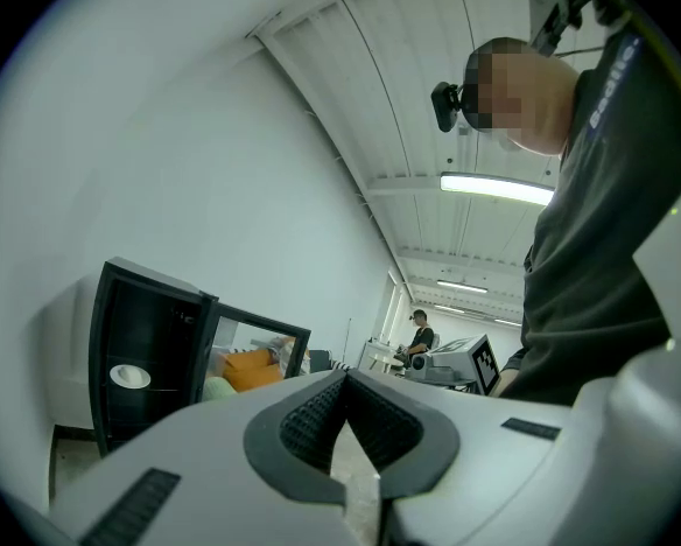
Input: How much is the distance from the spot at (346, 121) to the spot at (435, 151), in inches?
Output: Approx. 37.5 inches
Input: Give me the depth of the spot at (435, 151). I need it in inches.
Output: Approx. 58.2 inches
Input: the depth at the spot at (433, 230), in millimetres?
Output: Approx. 2748 millimetres
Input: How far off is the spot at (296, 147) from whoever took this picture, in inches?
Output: Approx. 53.8 inches
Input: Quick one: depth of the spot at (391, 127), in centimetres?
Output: Approx. 142.5 centimetres
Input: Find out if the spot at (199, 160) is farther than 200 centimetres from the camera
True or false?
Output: False
